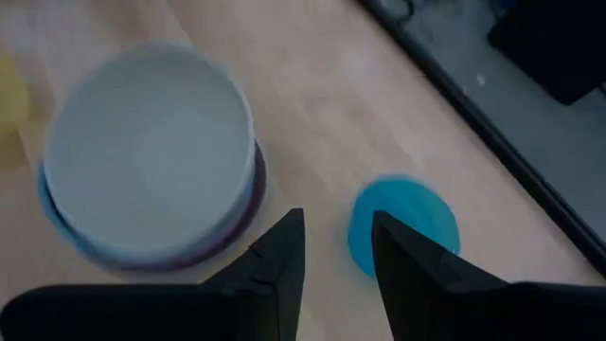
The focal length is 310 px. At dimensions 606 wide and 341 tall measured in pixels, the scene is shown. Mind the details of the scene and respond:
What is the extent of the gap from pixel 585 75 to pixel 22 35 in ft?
7.14

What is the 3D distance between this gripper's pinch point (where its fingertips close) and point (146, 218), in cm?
17.3

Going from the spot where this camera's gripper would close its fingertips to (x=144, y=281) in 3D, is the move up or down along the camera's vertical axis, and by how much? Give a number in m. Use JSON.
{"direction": "down", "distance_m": 0.085}

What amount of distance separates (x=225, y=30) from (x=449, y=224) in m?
0.40

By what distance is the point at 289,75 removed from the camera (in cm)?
43.7

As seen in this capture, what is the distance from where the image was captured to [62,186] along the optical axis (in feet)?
0.70

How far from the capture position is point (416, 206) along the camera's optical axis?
348mm

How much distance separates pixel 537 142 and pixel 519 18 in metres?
0.71

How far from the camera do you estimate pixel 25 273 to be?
0.885 ft

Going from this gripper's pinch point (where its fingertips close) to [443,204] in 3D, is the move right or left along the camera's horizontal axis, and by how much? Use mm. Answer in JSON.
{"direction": "right", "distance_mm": 141}

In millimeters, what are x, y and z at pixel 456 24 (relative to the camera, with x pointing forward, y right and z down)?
(1879, 939, -909)

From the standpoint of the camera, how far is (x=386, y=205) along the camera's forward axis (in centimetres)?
36.1

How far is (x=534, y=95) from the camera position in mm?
1724

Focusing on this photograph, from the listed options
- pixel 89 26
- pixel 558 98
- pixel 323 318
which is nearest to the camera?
pixel 323 318

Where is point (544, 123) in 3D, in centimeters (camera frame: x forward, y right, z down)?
(163.8, 129.4, -25.8)

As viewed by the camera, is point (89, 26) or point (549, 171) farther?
point (549, 171)

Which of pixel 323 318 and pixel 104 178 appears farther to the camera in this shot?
pixel 323 318

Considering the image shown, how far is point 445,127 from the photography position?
45.2 cm

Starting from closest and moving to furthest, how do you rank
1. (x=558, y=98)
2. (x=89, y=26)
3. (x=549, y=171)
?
(x=89, y=26)
(x=549, y=171)
(x=558, y=98)

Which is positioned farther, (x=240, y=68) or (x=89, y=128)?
(x=240, y=68)

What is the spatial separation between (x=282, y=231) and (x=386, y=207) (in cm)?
29.4

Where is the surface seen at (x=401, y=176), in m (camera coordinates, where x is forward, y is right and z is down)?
(0.397, 0.126, 0.007)

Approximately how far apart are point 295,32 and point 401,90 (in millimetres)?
188

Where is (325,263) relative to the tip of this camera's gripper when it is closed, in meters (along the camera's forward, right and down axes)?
(0.218, 0.011, 0.080)

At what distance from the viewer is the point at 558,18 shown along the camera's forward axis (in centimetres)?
154.7

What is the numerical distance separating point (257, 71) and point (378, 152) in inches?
7.92

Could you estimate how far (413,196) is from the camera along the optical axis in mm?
348
